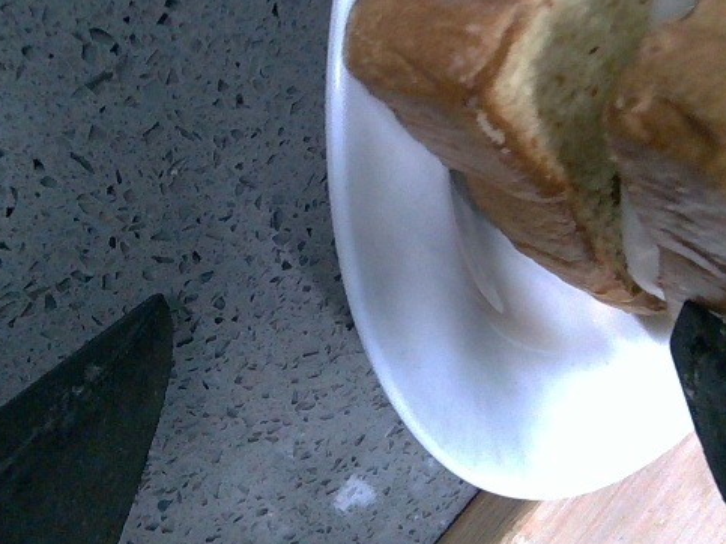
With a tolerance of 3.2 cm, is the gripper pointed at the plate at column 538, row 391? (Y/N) N.
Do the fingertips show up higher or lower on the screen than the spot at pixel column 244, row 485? Higher.
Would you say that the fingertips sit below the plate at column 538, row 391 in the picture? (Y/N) N.
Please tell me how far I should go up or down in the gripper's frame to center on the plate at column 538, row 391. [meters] 0.035 m down.
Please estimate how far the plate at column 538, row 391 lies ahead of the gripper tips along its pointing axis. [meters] 0.017 m.
